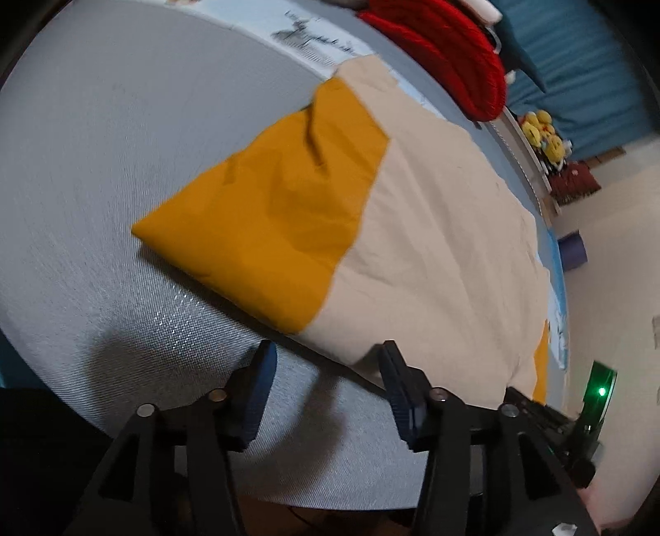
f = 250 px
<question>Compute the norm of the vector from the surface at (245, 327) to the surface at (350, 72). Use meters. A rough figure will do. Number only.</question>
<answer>0.27</answer>
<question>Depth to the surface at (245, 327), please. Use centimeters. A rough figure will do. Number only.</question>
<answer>13</answer>
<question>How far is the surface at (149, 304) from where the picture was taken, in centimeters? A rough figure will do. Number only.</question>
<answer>11</answer>
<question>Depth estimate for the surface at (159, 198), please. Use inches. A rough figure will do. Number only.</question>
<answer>5</answer>
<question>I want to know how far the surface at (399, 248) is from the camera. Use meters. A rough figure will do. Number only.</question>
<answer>0.17</answer>
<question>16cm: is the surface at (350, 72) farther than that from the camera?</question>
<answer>Yes</answer>
